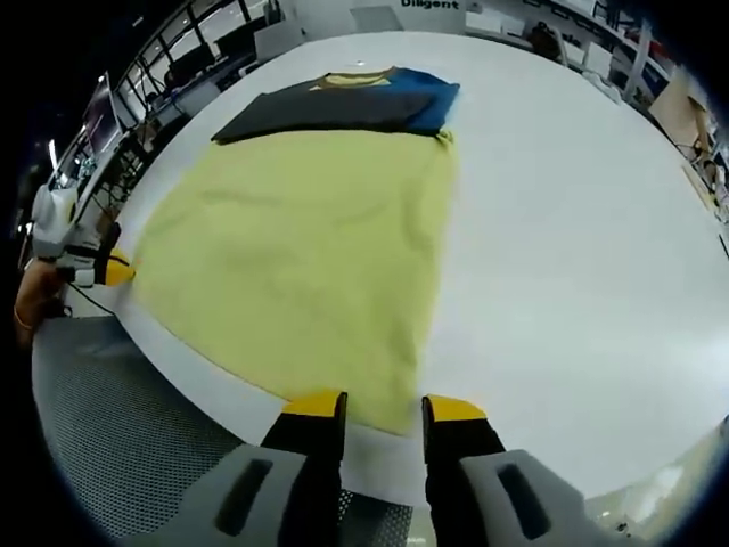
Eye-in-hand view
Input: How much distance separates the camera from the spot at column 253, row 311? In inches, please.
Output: 6 inches
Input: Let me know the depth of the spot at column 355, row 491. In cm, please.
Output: 10 centimetres
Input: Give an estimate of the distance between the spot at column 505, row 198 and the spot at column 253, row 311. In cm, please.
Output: 20 centimetres
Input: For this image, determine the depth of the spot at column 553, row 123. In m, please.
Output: 0.20 metres
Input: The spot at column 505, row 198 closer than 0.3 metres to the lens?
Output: yep
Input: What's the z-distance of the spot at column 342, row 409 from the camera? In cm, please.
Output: 10 centimetres
